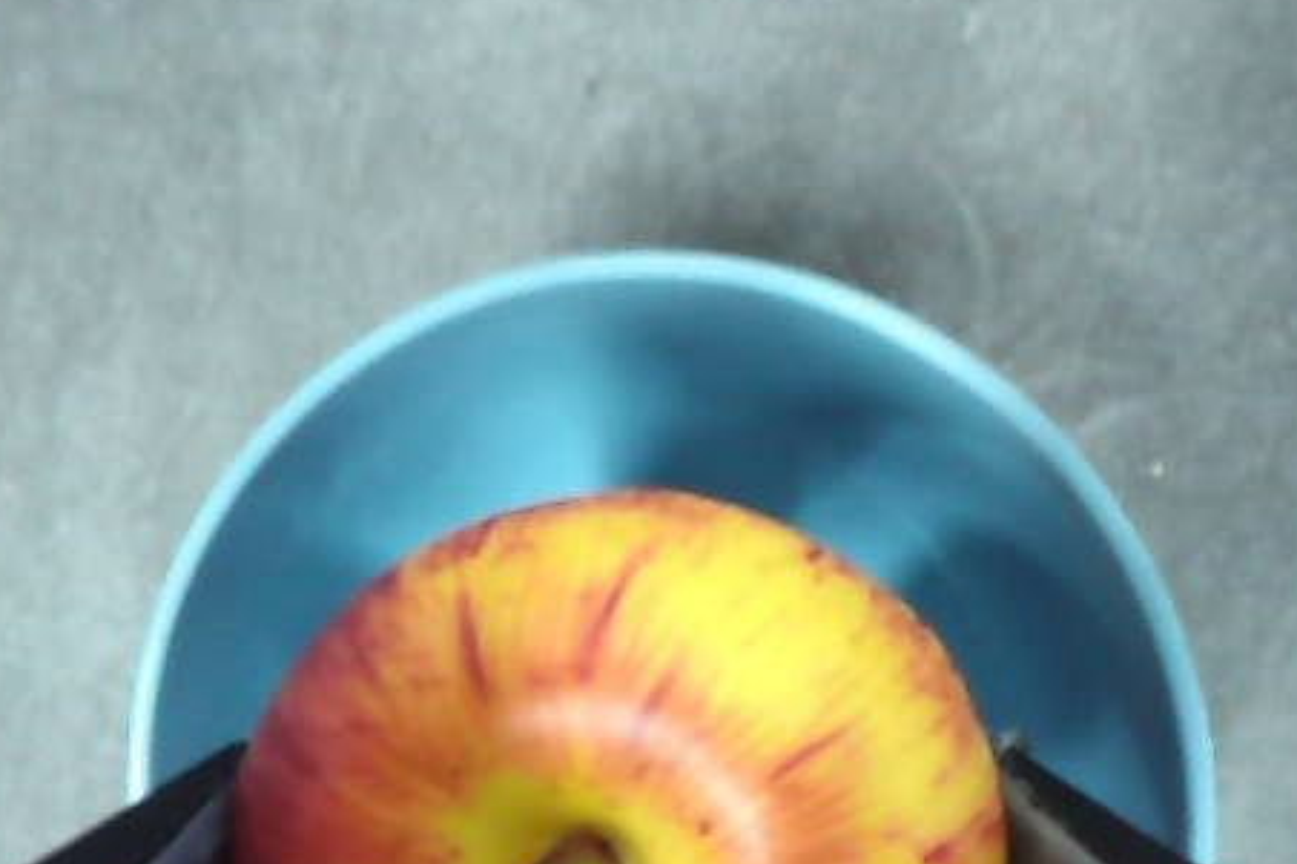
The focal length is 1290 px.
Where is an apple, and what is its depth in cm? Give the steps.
Location: (618, 819)
Edge pixels: (233, 852), (1002, 852)
Span in the image = 1002 - 233 = 769 px
Actual span: about 6.5 cm
Distance from the camera = focal length * actual span / span in the image = 1290 * 6.5 / 769 = 10.9 cm
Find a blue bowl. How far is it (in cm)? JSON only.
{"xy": [738, 380], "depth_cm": 17.6}
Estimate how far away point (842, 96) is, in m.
0.193
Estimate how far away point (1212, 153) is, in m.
0.185
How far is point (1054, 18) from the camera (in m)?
0.188
